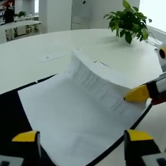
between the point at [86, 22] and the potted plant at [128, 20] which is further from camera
The point at [86, 22].
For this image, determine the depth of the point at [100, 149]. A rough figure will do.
202 millimetres.
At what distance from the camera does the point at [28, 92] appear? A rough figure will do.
327 millimetres.
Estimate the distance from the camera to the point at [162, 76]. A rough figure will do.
184 millimetres.
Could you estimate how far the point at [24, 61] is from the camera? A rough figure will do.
502 millimetres.
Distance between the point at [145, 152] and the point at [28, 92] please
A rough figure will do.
345 millimetres.
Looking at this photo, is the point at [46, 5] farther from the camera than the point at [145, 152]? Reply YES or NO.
YES.
